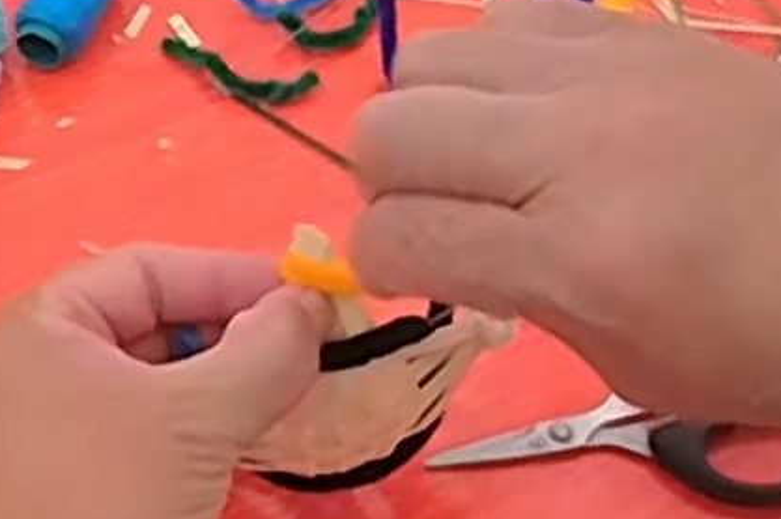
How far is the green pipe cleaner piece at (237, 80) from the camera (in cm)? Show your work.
Opposite edges: (160, 47), (318, 86)
Actual span ≈ 5.9 cm
Span in the image = √((318 - 160)² + (86 - 47)²) = 163 px
Focal length ≈ 1290 px
Depth = focal length · actual span / span in the image = 1290 · 5.9 / 163 = 46.7 cm
